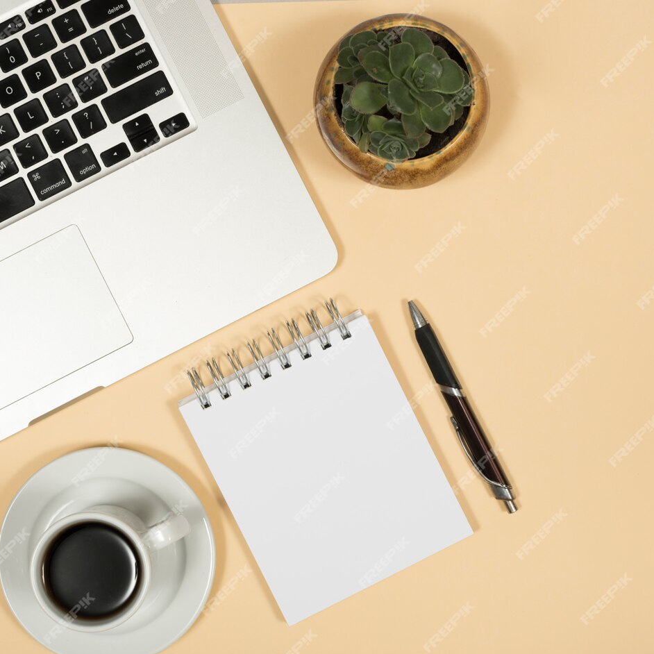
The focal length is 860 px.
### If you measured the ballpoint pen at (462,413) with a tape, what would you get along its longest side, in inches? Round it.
approximately 5 in

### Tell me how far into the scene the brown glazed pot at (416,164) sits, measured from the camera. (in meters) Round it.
approximately 0.45 m

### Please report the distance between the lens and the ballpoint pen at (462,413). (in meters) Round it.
approximately 0.52 m

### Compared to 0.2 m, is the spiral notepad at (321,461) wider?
no

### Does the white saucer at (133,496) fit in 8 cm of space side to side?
no

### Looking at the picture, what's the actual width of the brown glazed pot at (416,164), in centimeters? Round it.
approximately 9 cm

